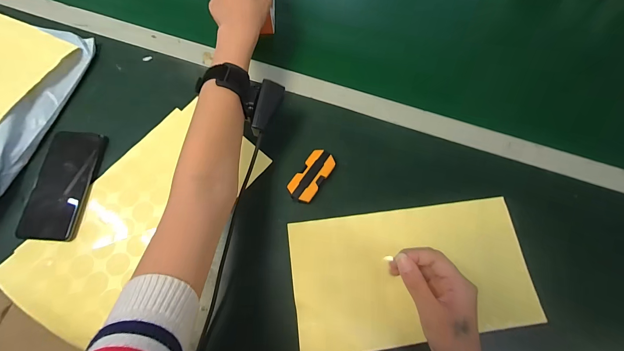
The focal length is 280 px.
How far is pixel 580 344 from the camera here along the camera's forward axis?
0.732 meters

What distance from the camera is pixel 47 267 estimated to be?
364mm

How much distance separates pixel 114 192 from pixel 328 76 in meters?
0.625

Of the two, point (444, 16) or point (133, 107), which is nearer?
point (133, 107)

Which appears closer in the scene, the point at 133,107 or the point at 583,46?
the point at 133,107

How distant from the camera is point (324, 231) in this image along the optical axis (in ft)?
1.256

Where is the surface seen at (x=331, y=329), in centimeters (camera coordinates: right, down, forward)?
(2.5, 19.3, 34.9)

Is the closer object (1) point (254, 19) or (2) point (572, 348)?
(1) point (254, 19)

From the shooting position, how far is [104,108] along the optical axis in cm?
44.9

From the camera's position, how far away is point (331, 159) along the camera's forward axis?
40.1 centimetres

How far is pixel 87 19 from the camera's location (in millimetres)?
506

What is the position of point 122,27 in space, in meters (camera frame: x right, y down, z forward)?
(-0.338, -0.263, 0.494)

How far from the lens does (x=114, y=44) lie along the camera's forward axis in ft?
1.558

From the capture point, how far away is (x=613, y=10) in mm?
610

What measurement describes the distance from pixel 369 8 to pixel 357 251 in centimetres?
63.4

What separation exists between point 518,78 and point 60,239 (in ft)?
3.581

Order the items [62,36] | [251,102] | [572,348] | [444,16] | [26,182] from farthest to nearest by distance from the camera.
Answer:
1. [572,348]
2. [444,16]
3. [62,36]
4. [26,182]
5. [251,102]

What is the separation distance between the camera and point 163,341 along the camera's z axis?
19.2 centimetres

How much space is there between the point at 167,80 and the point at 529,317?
0.642m

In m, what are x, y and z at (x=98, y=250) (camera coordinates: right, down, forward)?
(-0.290, 0.102, 0.378)

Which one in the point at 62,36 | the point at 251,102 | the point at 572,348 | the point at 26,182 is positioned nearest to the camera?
the point at 251,102

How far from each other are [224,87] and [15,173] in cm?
34.5

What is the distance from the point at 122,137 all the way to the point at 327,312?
40.2cm
